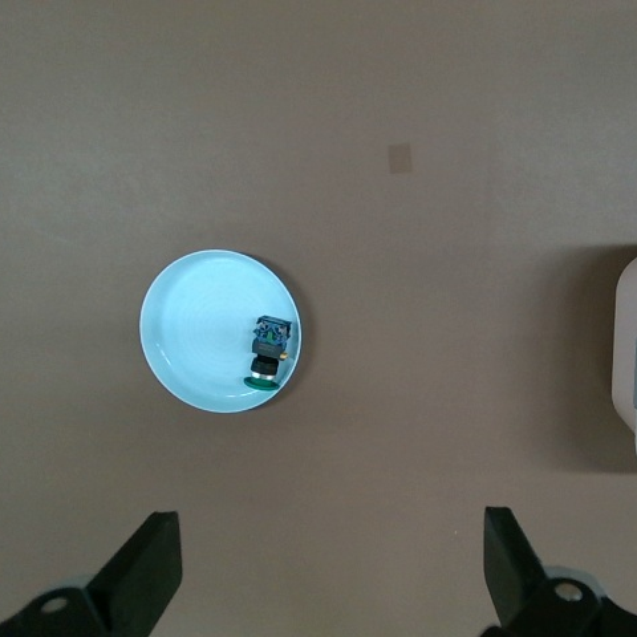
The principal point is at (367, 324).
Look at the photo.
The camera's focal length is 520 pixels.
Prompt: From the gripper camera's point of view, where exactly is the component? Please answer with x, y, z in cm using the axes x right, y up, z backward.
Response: (-10.8, -3.0, -55.7)

